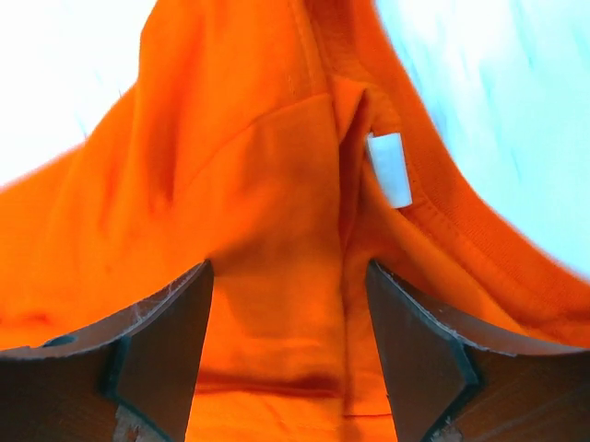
(1) Is the gripper pointing at the orange cloth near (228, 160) tightly enough, meaning within 0.7 inches?
a) Yes b) No
Solution: b
(2) Is the gripper more to the left than the small white label is?
a) No b) Yes
Solution: b
(3) How much more must the gripper move forward for its fingers to be level with the small white label? Round it.
Solution: 1 inch
